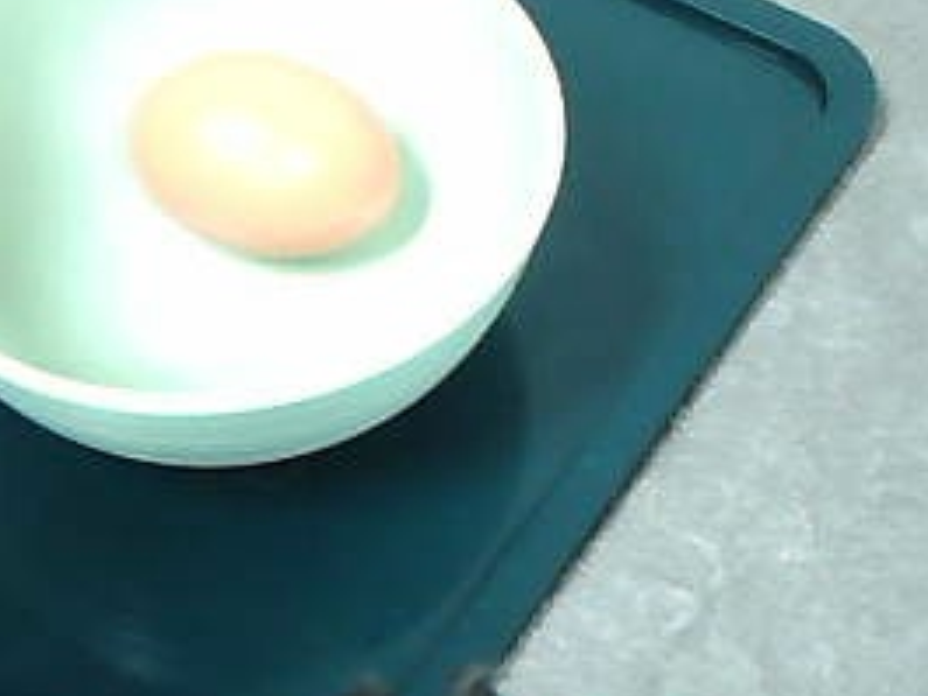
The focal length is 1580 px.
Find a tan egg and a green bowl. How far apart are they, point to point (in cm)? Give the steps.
Tan egg: pixel (264, 155), depth: about 33.6 cm
Green bowl: pixel (124, 330), depth: about 33.7 cm
Difference in the image plane: about 4.8 cm
Depth difference = 33.7 - 33.6 = 0.1 cm
Straight-line distance = sqrt(difference in the image plane^2 + depth difference^2) = sqrt(4.8^2 + 0.1^2) = 4.8 cm
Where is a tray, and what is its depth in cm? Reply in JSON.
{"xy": [71, 645], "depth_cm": 30.5}
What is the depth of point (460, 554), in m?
0.316
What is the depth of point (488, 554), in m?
0.316
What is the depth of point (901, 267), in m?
0.359
